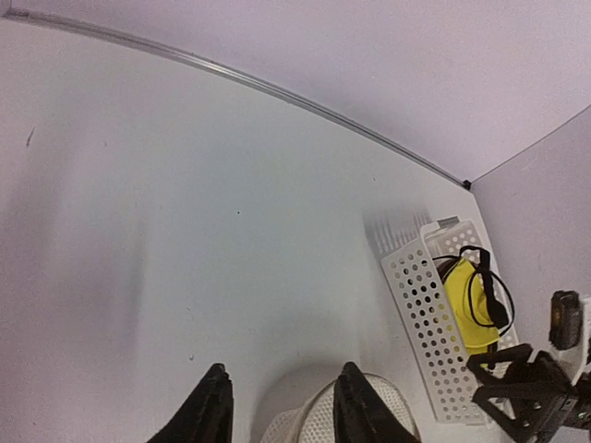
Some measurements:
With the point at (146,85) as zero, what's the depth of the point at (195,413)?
-27.5 cm.
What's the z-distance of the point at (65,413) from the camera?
16.0 cm.
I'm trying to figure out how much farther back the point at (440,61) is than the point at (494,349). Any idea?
11.4 cm.
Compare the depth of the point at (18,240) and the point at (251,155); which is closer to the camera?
The point at (18,240).
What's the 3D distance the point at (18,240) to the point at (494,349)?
57.4 cm.
